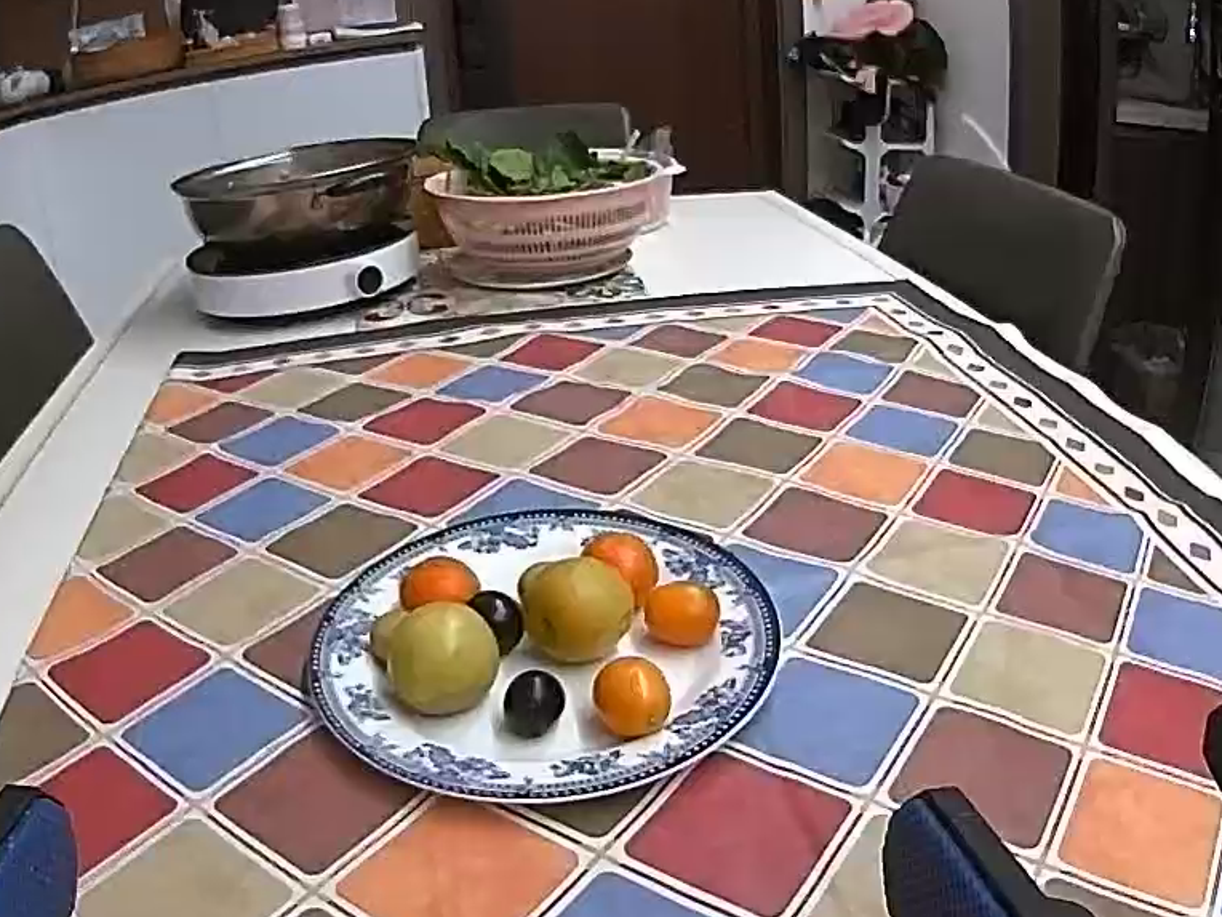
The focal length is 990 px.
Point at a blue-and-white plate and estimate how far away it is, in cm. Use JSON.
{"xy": [712, 708], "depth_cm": 39.8}
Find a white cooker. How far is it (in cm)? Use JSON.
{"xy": [303, 229], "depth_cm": 92.4}
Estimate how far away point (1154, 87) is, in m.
2.051
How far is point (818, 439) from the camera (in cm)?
63.2
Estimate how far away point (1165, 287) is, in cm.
192.5
